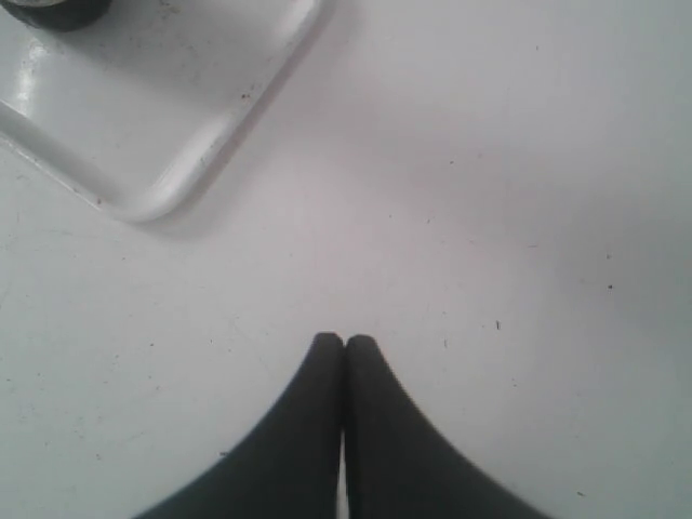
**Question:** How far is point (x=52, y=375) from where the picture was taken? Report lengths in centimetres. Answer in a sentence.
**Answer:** Point (x=52, y=375) has a depth from the camera of 29.3 cm.

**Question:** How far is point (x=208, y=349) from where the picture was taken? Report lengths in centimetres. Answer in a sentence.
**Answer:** Point (x=208, y=349) has a depth from the camera of 30.1 cm.

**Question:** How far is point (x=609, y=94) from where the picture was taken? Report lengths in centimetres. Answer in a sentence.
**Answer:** Point (x=609, y=94) has a depth from the camera of 33.5 cm.

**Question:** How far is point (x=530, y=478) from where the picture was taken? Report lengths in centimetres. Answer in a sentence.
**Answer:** Point (x=530, y=478) has a depth from the camera of 31.2 cm.

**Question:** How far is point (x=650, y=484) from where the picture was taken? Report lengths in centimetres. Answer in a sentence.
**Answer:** Point (x=650, y=484) has a depth from the camera of 31.8 cm.

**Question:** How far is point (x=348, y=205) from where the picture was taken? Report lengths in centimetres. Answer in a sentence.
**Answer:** Point (x=348, y=205) has a depth from the camera of 31.5 cm.

